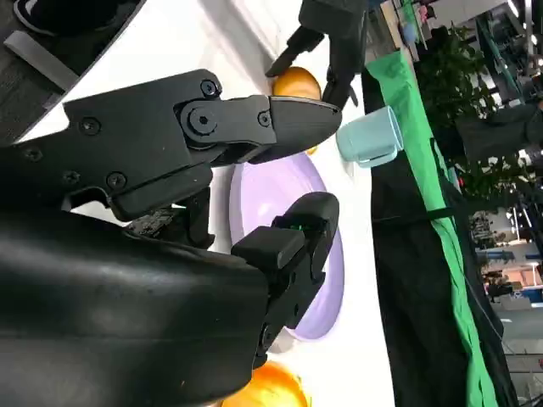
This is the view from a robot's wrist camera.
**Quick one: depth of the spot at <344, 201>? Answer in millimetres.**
Depth: 492 mm.

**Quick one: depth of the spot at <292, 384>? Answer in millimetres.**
Depth: 231 mm.

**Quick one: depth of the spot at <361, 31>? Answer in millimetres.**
Depth: 300 mm.

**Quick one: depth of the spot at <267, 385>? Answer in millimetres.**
Depth: 216 mm.

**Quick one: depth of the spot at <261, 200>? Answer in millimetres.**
Depth: 306 mm.

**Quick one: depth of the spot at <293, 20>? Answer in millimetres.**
Depth: 465 mm.

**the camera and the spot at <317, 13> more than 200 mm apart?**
Yep

